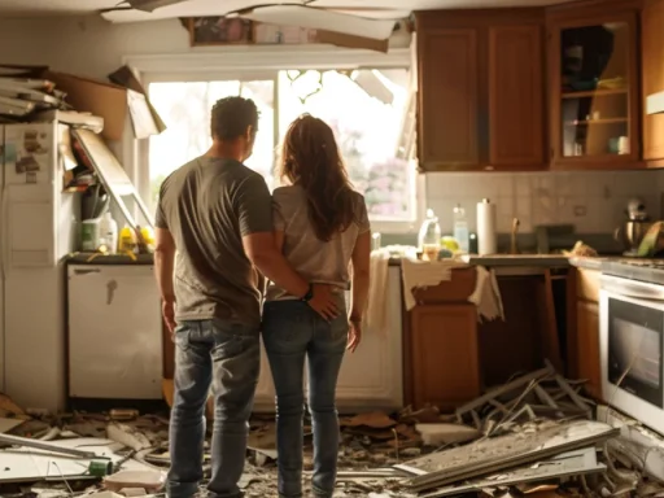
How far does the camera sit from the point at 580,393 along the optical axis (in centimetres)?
450

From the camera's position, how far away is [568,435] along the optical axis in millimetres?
3750

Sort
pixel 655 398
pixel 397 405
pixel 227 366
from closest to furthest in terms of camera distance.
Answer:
pixel 227 366 < pixel 655 398 < pixel 397 405

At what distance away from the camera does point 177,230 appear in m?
2.85

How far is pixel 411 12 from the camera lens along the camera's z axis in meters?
4.86

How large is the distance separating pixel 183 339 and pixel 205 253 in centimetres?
27

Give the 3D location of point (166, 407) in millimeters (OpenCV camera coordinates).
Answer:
(-800, 768, 4702)

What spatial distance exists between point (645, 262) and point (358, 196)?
1728 mm

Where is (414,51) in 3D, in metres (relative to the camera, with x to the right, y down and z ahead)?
(0.41, -0.99, 4.93)

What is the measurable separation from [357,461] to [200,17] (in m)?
2.49

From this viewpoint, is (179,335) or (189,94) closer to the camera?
(179,335)

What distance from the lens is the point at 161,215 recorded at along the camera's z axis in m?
2.96

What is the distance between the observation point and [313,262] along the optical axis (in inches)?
111

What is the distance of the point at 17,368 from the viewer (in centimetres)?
464

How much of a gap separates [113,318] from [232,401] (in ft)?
6.47

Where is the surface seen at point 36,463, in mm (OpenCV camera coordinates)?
(-1139, 829, 3728)

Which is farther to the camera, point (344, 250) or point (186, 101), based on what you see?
point (186, 101)

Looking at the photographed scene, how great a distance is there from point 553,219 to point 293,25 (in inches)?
65.7

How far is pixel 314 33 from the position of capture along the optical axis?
201 inches

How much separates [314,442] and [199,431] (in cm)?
36

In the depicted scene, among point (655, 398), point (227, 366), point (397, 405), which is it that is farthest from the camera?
point (397, 405)

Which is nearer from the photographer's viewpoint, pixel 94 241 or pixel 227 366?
pixel 227 366

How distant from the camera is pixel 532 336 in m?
5.11
